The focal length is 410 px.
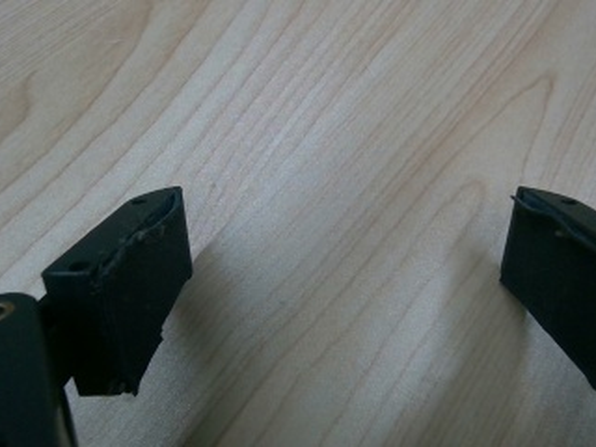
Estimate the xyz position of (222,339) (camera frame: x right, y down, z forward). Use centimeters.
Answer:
(-1.8, 2.7, 9.6)

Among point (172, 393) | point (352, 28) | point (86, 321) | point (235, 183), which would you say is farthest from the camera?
point (352, 28)

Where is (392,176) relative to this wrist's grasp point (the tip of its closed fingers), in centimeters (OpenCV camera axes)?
(1.1, -1.5, 0.1)

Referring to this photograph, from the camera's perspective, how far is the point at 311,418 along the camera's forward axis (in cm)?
8.8

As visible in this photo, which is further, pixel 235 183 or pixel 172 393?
pixel 235 183

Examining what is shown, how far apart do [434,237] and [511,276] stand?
2.0 centimetres

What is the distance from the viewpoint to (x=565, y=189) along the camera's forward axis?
108 millimetres

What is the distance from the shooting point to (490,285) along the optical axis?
98 mm

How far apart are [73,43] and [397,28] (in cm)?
10.8

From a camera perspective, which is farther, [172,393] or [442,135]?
[442,135]

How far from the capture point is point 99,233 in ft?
0.24

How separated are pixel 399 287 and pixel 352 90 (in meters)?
0.06

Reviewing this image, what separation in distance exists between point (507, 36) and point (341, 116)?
66 millimetres

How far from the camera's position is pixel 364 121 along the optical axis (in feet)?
0.39

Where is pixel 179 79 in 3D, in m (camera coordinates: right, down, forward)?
(-0.037, -0.045, 0.129)

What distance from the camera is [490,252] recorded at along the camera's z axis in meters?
0.10

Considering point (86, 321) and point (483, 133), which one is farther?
point (483, 133)

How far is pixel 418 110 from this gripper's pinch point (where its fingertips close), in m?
0.04

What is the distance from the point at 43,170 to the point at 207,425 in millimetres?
84

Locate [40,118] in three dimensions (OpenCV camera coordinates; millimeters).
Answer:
(-77, -32, 125)

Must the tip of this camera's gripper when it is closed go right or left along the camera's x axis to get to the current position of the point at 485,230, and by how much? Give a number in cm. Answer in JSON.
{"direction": "right", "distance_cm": 3.4}

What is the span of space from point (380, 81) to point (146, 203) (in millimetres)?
81

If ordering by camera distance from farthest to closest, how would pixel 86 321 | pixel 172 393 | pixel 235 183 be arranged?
pixel 235 183 > pixel 172 393 > pixel 86 321

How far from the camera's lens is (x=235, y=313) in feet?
0.32

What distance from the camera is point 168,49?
0.13m

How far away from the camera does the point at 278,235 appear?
0.347 feet

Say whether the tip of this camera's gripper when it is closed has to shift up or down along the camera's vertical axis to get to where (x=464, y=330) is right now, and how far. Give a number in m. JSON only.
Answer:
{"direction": "down", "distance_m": 0.023}
